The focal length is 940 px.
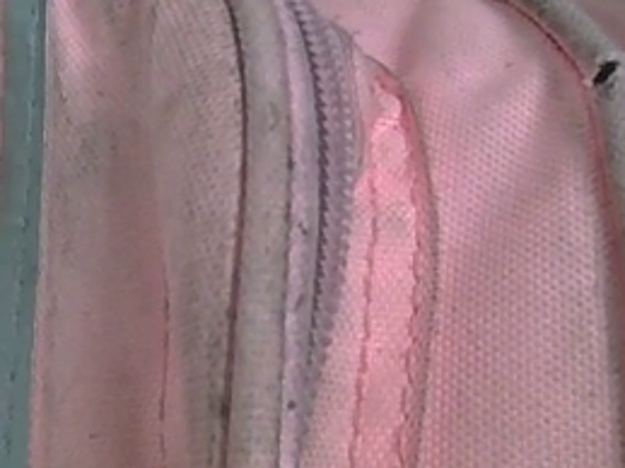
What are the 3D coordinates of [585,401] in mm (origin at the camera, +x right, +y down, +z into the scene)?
(28, 17, 99)

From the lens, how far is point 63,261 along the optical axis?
116 mm

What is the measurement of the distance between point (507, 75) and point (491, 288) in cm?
2.9

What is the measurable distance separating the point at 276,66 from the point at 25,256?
4.4cm

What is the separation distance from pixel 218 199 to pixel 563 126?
0.05 m

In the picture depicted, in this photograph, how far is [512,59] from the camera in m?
0.12

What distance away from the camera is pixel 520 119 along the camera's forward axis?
11.4cm

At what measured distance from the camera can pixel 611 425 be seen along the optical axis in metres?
0.10

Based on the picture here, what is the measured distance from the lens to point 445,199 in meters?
0.11

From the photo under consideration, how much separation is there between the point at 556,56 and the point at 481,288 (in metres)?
0.03

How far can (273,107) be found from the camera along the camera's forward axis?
9.3cm

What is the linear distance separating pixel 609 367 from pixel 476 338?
14 millimetres

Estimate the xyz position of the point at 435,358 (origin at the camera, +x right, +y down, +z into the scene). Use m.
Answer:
(0.013, 0.013, 0.104)

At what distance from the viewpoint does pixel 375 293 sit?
102mm

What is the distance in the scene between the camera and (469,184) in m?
0.11

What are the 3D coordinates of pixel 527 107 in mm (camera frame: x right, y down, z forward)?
(26, -15, 115)

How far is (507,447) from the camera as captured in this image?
3.87 inches

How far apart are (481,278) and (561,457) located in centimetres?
2.1
